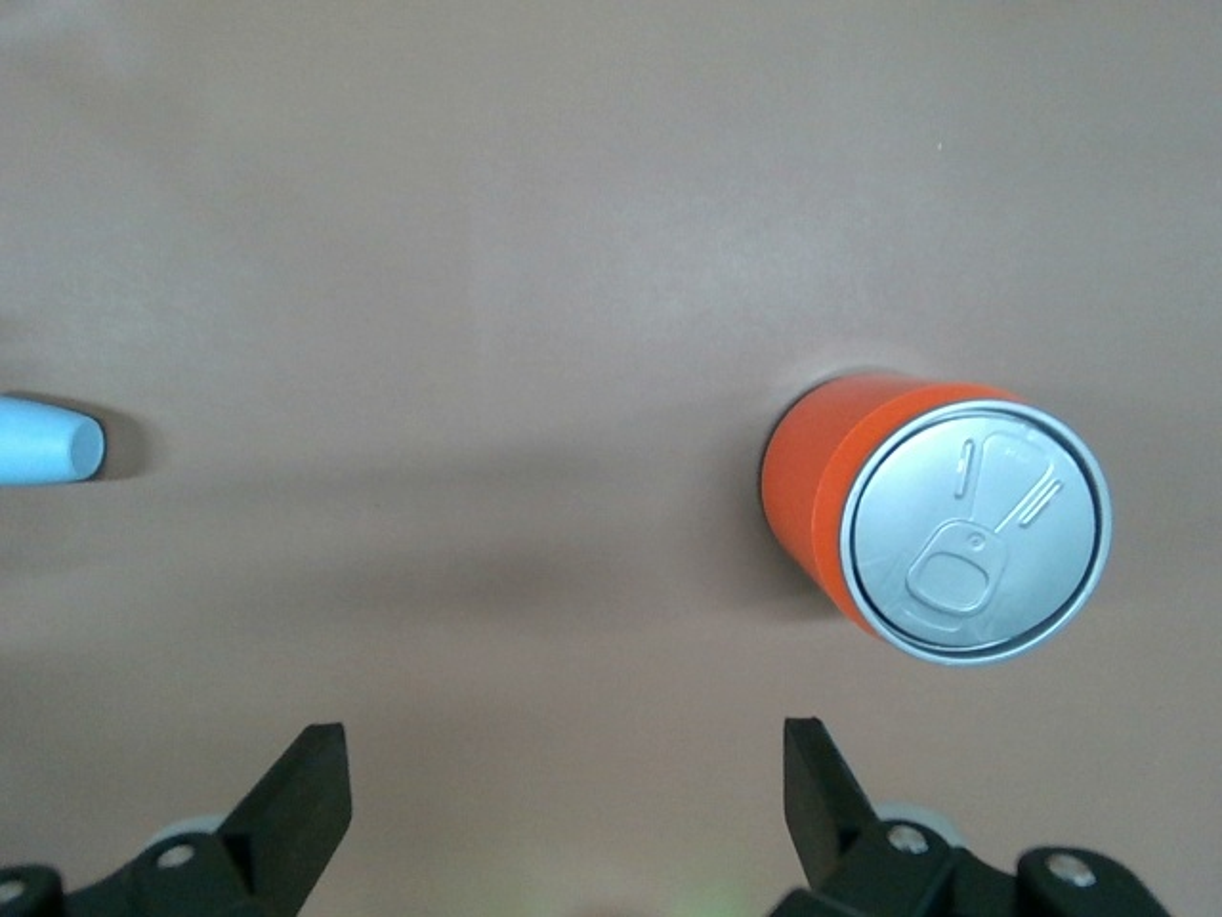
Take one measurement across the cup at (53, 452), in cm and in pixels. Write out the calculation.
Real size ≈ 6.6 cm
Edges: (53, 404), (53, 484)
Size in the image = 484 - 404 = 80 px
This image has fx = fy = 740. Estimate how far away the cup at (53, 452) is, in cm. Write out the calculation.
Distance from the camera = focal length · real size / size in the image = 740 · 6.6 / 80 = 61.0 cm
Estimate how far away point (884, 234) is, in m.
0.609
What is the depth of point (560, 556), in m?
0.656
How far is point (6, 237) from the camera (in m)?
0.613
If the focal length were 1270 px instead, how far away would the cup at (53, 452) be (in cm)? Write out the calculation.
Distance from the camera = focal length · real size / size in the image = 1270 · 6.6 / 80 = 104.8 cm
